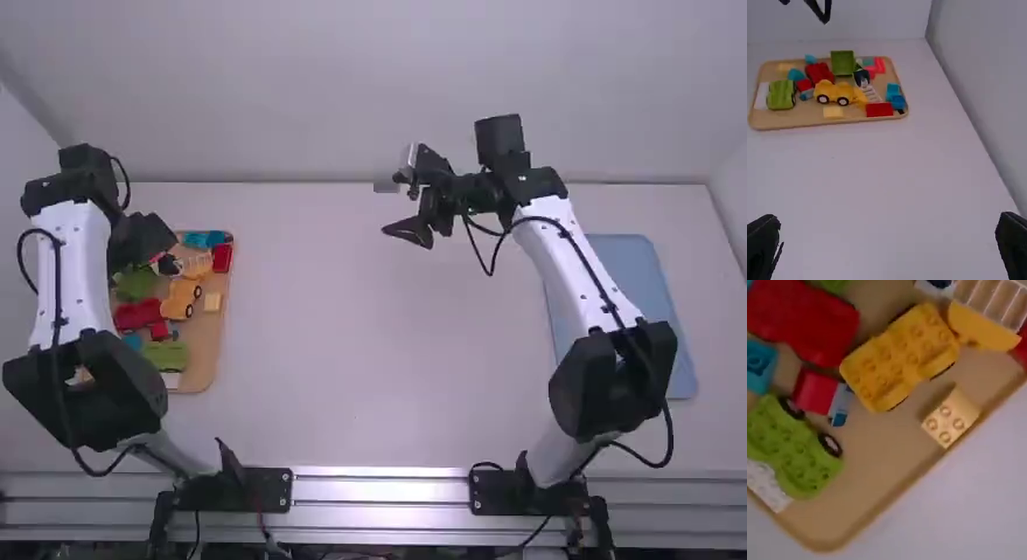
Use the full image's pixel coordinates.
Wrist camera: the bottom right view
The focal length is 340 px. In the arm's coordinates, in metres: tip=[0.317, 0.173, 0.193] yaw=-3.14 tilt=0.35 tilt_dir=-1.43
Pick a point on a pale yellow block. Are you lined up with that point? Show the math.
Pale yellow block: pixel (950, 417)
Where the gripper would land: (887, 414)
Error right in the picture ≈ 0.056 m
Error up in the picture ≈ -0.005 m
Picture right, in the arm's axes = (cos(yaw), sin(yaw)) = (cos(-3.14), sin(-3.14)) = (-1.000, -0.002)
Picture up, in the arm's axes = (-sin(yaw), cos(yaw)) = (0.002, -1.000)
Move = error right * picture right + error up * picture up = 0.056 * (-1.000, -0.002) + (-0.005) * (0.002, -1.000) = (-0.056, 0.005) m
Goal = tip + move = (0.317, 0.173) + (-0.056, 0.005) = (0.261, 0.178) m
Distance to move = sqrt((-0.056)^2 + 0.005^2) = 0.056 m
Lined up (within 0.02 m)? 0.056 >= 0.02, so no
